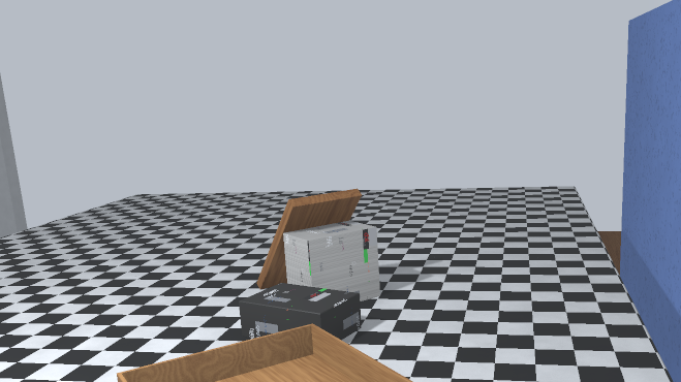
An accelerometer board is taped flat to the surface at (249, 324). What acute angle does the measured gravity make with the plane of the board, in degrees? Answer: 0
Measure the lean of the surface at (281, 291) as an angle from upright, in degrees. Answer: 90
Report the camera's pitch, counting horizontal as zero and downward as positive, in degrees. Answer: 9
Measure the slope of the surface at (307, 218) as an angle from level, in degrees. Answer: 49
